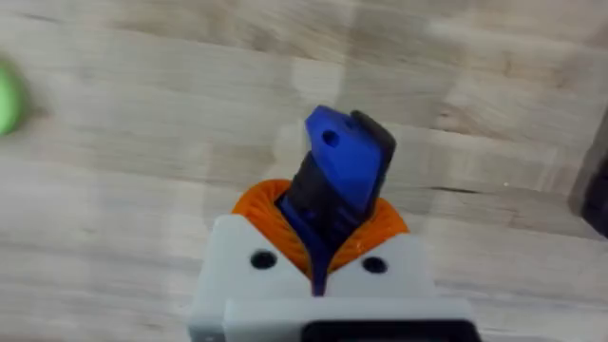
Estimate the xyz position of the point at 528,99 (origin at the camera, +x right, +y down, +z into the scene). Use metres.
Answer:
(0.206, -0.063, 0.324)

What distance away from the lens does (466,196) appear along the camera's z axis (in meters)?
0.361

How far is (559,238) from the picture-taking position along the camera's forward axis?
1.245 feet

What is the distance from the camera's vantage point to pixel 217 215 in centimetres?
36.7

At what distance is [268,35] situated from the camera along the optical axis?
30.2 centimetres

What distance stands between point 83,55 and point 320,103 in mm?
216

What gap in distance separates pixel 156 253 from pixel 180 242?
3.1cm

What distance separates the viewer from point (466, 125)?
33.3cm

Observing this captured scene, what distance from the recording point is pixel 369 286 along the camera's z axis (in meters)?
0.117

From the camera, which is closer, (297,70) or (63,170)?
(297,70)

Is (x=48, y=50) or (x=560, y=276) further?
(x=560, y=276)

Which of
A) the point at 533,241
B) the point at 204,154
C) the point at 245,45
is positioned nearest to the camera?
the point at 245,45

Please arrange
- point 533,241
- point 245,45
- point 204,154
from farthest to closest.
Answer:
point 533,241 → point 204,154 → point 245,45

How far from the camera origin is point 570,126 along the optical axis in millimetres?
334

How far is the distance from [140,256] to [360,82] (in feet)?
0.986

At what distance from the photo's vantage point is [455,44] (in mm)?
305

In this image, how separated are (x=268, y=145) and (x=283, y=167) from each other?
0.027m

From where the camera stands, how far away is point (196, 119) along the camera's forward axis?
330 mm

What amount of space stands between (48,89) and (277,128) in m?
0.213

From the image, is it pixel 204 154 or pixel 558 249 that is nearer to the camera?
pixel 204 154

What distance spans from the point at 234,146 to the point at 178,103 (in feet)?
0.214

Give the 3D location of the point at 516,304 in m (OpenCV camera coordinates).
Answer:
(0.246, 0.164, 0.410)

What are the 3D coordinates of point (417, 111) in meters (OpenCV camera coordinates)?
(0.103, -0.052, 0.328)
